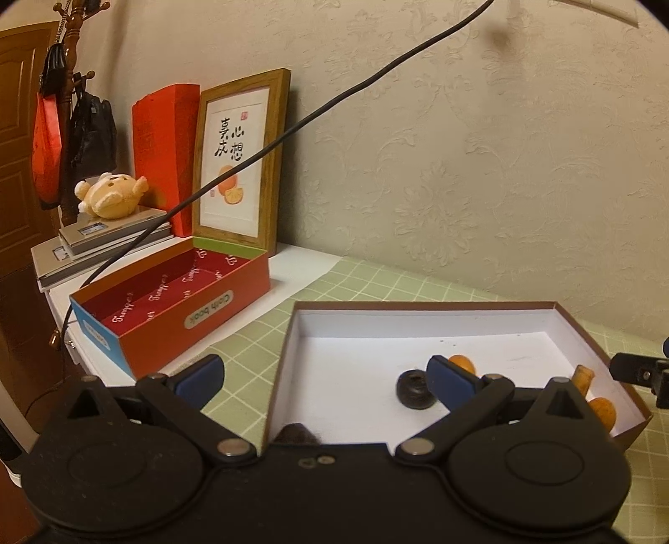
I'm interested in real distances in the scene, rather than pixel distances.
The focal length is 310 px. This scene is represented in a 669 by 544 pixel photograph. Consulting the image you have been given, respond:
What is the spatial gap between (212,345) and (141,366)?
0.090 metres

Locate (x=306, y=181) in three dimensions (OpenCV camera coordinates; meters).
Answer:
(-0.041, -0.192, 0.564)

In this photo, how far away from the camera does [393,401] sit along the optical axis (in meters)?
0.258

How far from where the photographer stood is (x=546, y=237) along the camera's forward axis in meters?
0.376

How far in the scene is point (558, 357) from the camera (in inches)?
11.51

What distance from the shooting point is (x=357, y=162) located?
1.635ft

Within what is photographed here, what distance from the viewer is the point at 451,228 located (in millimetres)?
457

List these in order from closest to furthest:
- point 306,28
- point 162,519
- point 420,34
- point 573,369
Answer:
point 162,519 < point 573,369 < point 420,34 < point 306,28

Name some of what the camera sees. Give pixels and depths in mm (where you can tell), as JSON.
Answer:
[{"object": "open red box", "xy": [174, 296]}, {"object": "plush toy", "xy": [111, 196], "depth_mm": 572}, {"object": "black cable", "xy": [293, 130]}, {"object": "dark fruit", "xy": [416, 387], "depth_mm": 245}]

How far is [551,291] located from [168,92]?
0.847 m

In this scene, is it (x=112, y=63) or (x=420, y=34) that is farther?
(x=112, y=63)

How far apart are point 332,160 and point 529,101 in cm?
34.7

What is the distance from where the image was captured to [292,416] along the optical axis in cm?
24.4

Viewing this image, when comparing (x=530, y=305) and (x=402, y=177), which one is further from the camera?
(x=402, y=177)

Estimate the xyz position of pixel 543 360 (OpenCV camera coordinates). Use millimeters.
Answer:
(248, 88, 290)

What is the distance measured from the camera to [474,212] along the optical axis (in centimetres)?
42.7

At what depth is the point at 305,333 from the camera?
0.342m

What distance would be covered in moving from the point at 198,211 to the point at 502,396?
0.702 metres
